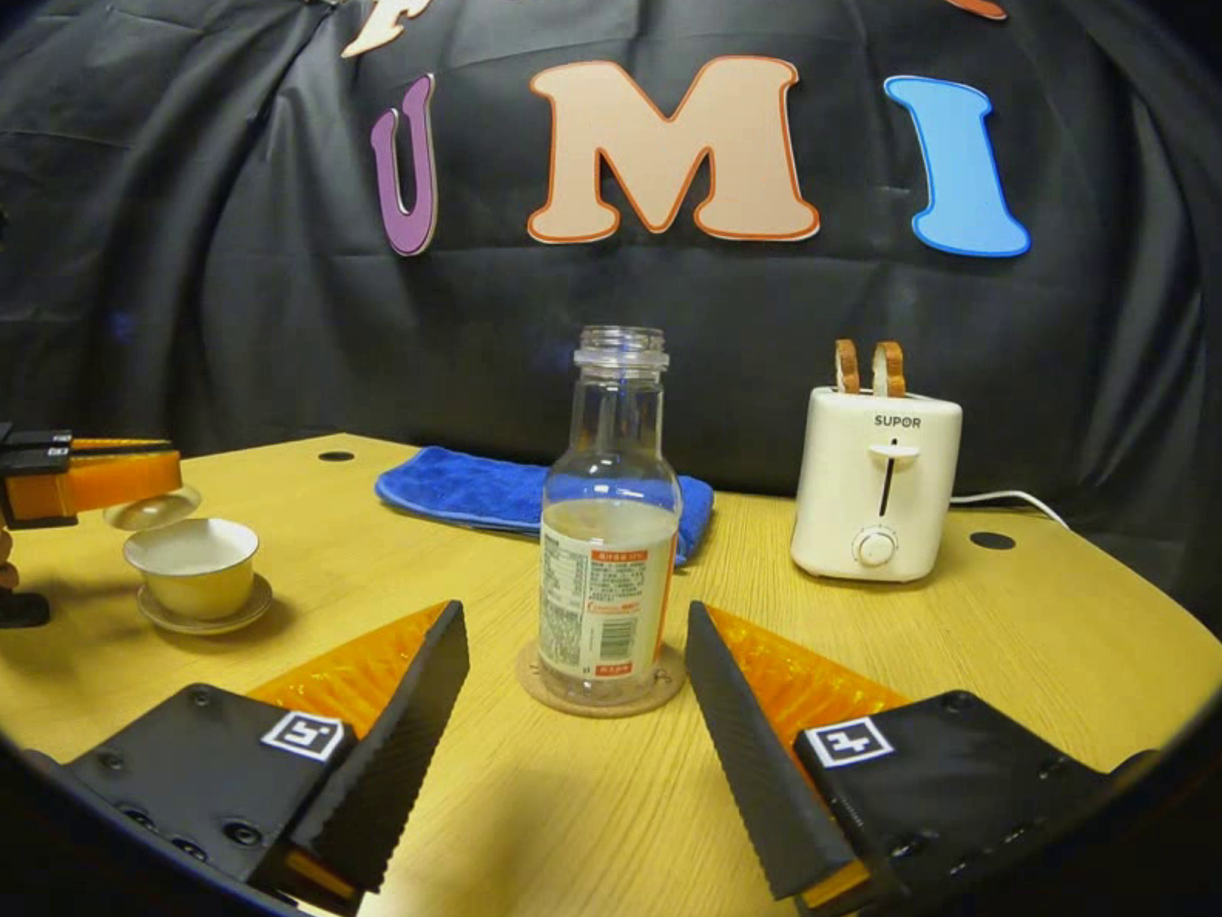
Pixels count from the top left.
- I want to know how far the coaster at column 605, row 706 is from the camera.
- 7.4 in
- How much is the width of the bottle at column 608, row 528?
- 2.1 in
